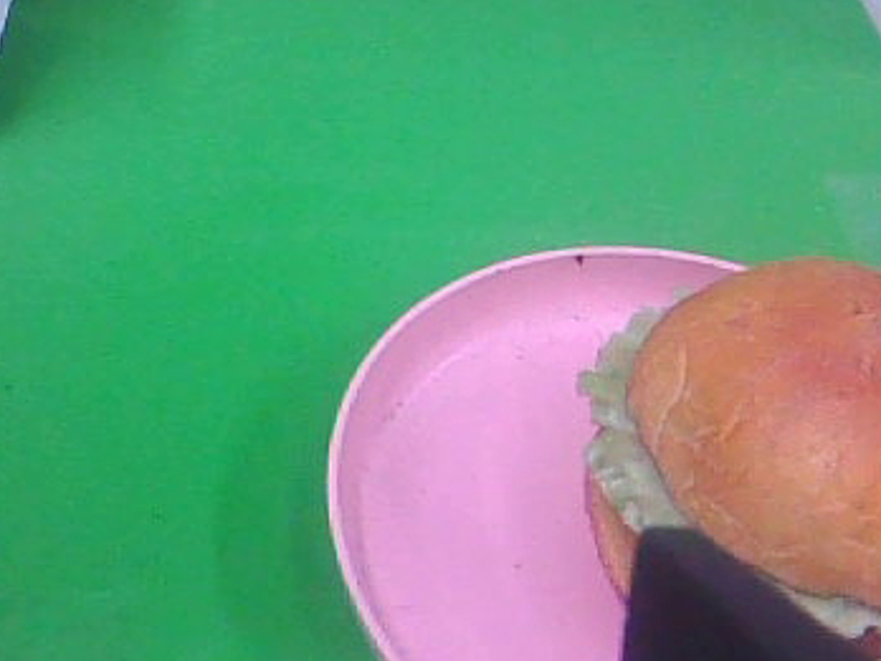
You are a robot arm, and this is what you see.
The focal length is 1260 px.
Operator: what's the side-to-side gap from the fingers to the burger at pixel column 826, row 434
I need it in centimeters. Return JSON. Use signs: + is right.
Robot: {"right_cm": 14.3}
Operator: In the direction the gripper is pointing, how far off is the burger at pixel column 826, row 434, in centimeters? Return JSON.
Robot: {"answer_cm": 18.0}
